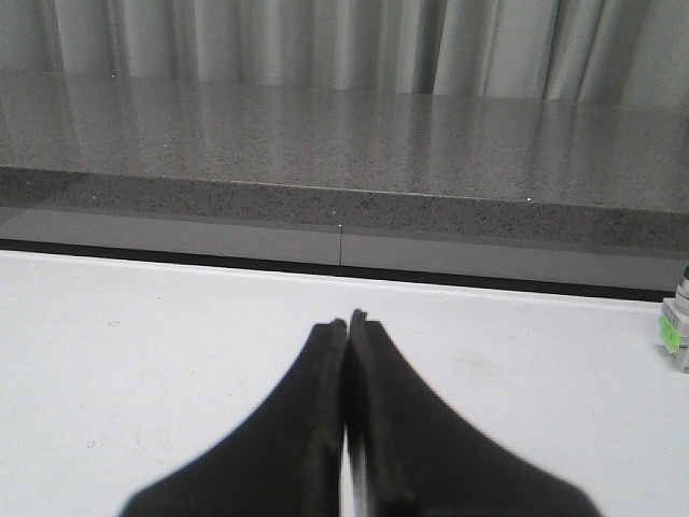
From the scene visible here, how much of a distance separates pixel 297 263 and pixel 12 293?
0.270 meters

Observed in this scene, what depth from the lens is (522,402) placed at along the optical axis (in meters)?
0.385

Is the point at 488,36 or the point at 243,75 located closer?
the point at 488,36

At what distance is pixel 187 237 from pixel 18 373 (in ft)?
0.672

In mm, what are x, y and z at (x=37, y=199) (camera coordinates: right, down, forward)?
(-318, -36, 549)

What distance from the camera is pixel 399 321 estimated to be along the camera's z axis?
18.75 inches

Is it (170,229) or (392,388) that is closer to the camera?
(392,388)

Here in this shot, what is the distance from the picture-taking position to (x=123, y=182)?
530 millimetres

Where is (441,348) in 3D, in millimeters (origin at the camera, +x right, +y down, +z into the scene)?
(81, 95, 441)

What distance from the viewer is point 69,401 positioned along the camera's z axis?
36.9 centimetres

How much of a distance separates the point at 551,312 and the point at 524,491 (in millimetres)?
474

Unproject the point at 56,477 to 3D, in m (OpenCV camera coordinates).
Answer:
(-0.169, 0.142, 0.311)

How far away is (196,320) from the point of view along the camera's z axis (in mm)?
466

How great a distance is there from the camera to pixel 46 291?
502 mm

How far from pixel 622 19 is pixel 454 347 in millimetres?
880

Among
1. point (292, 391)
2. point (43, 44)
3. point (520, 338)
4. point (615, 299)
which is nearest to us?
point (292, 391)

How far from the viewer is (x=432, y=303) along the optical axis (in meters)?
0.507

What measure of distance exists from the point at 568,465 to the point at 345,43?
0.923 metres

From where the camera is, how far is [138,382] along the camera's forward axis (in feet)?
1.278

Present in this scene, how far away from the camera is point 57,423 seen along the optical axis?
0.350 meters

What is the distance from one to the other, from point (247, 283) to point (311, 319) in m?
0.091

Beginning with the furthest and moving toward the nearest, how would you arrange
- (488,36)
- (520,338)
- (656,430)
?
1. (488,36)
2. (520,338)
3. (656,430)

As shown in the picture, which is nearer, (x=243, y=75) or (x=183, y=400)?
(x=183, y=400)
